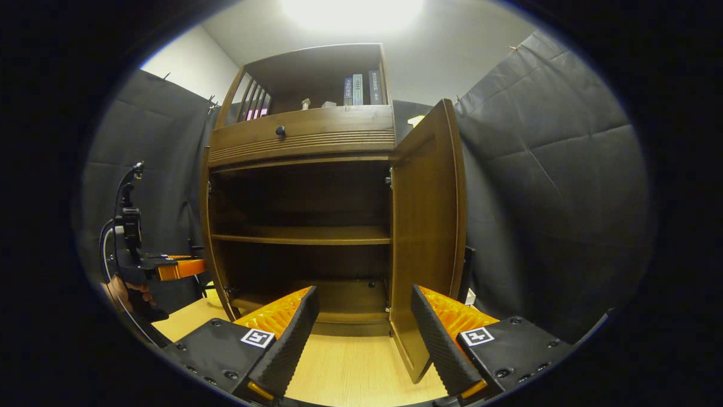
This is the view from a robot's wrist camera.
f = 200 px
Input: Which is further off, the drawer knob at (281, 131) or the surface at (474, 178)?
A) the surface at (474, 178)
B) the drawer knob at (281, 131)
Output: A) the surface at (474, 178)
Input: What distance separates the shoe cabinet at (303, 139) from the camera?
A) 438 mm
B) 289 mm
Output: A) 438 mm
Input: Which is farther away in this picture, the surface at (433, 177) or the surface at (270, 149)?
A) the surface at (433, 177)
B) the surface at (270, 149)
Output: B) the surface at (270, 149)
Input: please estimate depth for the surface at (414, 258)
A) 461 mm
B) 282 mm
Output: B) 282 mm
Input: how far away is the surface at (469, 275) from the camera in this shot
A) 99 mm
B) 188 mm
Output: B) 188 mm
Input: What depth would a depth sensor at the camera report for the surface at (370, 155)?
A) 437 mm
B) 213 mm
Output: A) 437 mm
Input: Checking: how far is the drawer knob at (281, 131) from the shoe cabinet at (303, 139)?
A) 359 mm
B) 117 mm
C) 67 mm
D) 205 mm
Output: C) 67 mm
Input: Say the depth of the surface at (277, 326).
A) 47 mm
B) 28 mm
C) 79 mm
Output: C) 79 mm
